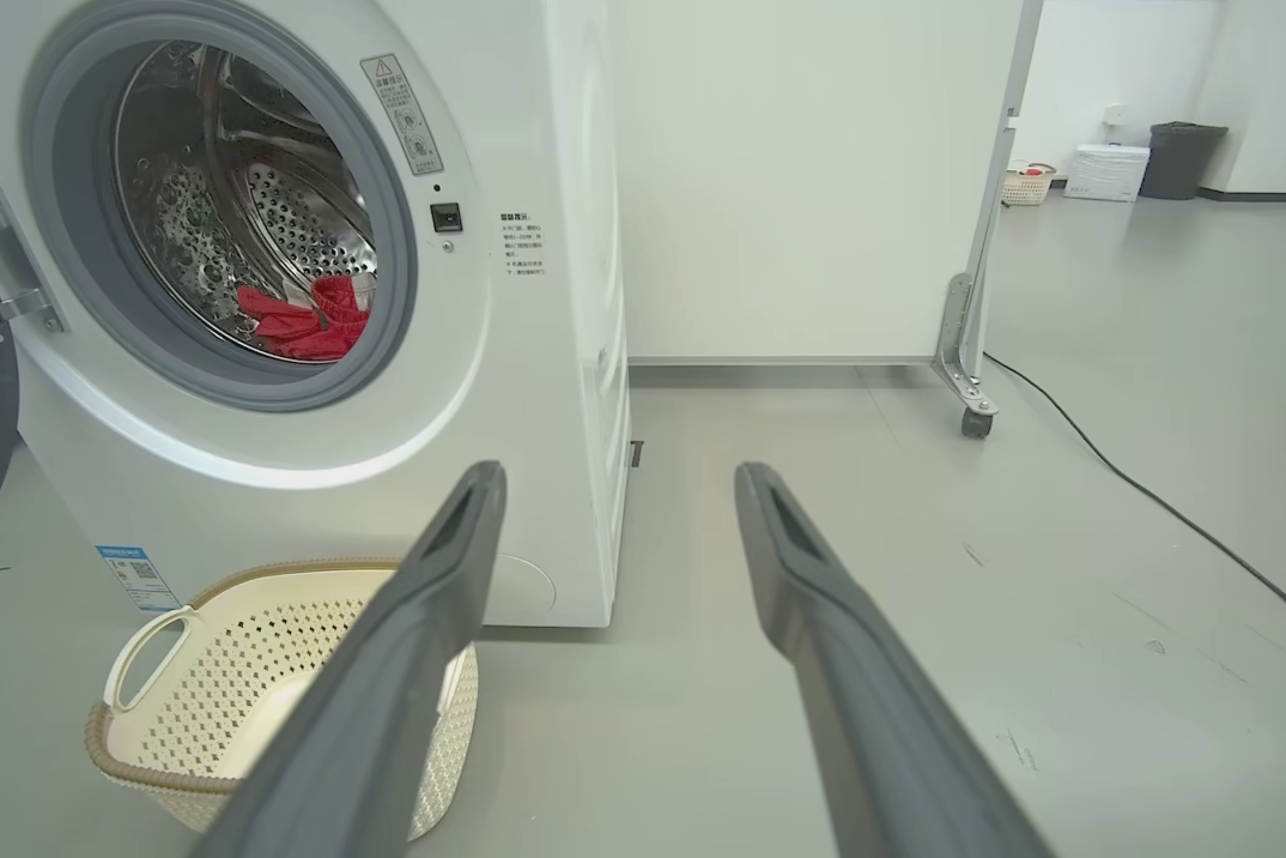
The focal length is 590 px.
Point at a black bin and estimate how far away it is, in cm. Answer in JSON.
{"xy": [1186, 156], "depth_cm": 216.4}
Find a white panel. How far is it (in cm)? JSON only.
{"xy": [789, 176], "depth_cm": 92.3}
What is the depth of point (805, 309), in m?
1.045
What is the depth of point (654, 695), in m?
0.612
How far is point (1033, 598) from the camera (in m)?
0.692
